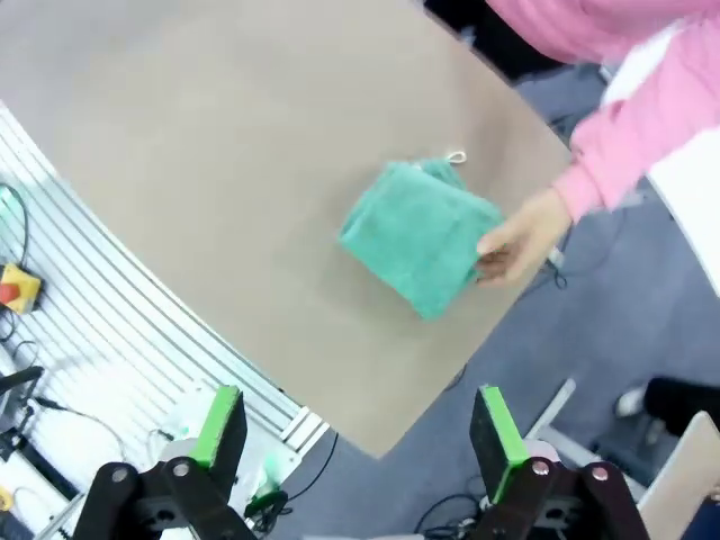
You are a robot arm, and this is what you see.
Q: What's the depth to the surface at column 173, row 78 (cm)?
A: 52.6 cm
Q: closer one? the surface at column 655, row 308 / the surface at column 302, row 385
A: The surface at column 302, row 385
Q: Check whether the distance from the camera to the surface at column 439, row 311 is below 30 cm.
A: No
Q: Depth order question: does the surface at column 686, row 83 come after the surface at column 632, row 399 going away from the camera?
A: No
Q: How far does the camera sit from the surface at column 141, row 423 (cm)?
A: 66.2 cm
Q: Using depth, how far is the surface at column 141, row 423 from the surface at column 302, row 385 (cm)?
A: 36.7 cm
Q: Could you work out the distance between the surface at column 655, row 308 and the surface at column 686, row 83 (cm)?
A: 177.7 cm
